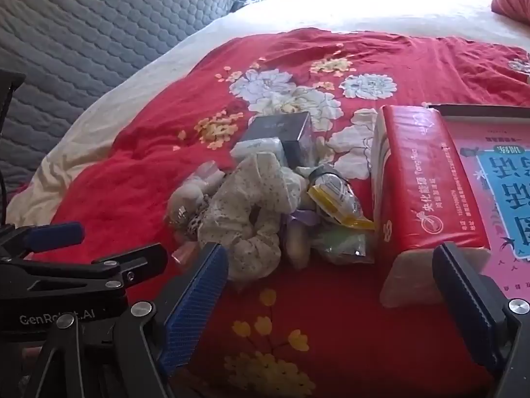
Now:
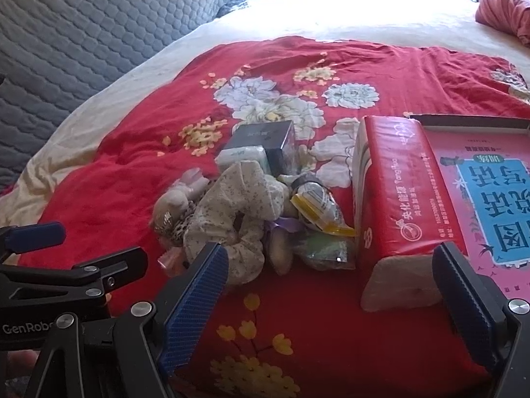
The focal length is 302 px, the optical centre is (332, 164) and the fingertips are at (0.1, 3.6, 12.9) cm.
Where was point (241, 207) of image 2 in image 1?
[257, 200]
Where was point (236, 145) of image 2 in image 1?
[252, 137]
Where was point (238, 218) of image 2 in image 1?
[254, 212]
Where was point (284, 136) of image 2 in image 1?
[301, 128]
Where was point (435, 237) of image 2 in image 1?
[457, 230]
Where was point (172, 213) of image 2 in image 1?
[187, 207]
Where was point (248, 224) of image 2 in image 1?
[265, 217]
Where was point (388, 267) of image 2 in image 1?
[408, 261]
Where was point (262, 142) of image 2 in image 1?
[278, 134]
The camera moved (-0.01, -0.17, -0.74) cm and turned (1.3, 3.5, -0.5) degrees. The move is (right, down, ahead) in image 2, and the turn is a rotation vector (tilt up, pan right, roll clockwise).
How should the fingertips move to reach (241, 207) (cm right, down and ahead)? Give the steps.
Match in image 1: (257, 200)
Lens distortion: small
Without the rotation = (257, 200) rotated by (-1.3, -3.5, 0.5) degrees = (236, 207)
Shift in x = 236 - 241 = -5 px, too small to triangulate
Estimated depth ~ 24.1 cm
Right of the camera ~ -7.6 cm
Down from the camera ~ 3.6 cm
Offset = (right, down, depth) - fingertips = (-7.6, 3.6, 24.1) - (0.1, 3.6, 12.9) = (-7.7, 0.0, 11.2) cm
Between the fingers? no
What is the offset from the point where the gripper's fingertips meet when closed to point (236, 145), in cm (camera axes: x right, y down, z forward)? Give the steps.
Match in image 1: (252, 137)
Lens distortion: small
Without the rotation = (252, 137) rotated by (-1.3, -3.5, 0.5) degrees = (232, 143)
Shift in x = 232 - 236 = -4 px, too small to triangulate
Estimated depth ~ 33.8 cm
Right of the camera ~ -11.2 cm
Down from the camera ~ -2.2 cm
Offset = (right, down, depth) - fingertips = (-11.2, -2.2, 33.8) - (0.1, 3.6, 12.9) = (-11.3, -5.8, 20.9) cm
Between the fingers? no
